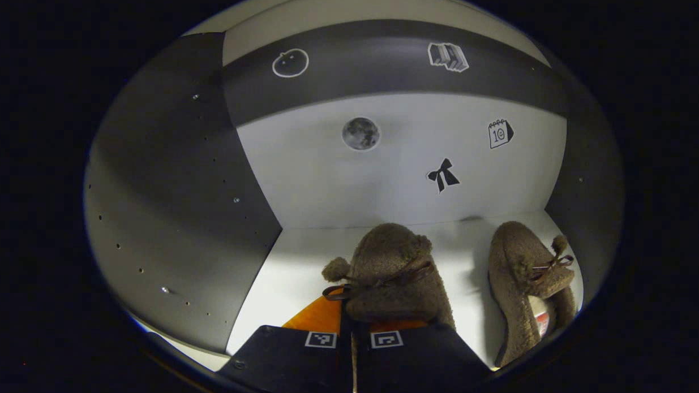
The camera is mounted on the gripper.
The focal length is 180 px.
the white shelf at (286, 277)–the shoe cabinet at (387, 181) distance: 19.9 cm.
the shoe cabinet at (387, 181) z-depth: 20.5 cm.
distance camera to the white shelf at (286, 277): 21.8 cm.
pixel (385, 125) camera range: 16.6 cm.
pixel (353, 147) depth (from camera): 18.5 cm.
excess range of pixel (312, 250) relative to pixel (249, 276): 6.1 cm.
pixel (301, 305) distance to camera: 17.7 cm.
